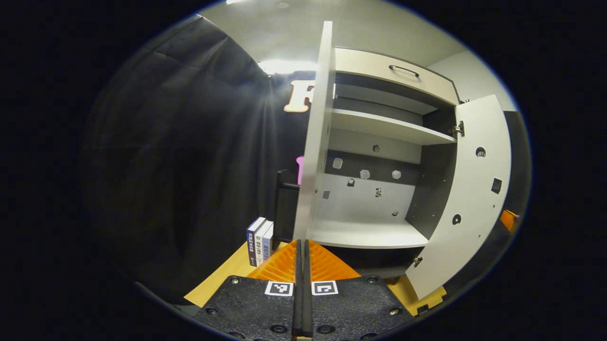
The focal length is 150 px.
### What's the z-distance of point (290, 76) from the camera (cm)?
Close to 94.6cm.

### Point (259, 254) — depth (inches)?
The depth is 23.0in.

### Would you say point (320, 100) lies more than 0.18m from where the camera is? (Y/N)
N

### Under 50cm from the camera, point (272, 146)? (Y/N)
N

